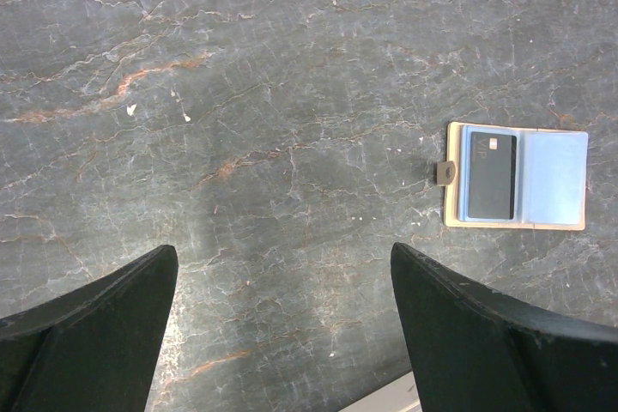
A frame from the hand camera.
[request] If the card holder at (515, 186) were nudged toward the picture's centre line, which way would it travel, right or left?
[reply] left
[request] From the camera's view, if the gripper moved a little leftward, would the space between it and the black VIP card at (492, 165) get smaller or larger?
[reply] larger
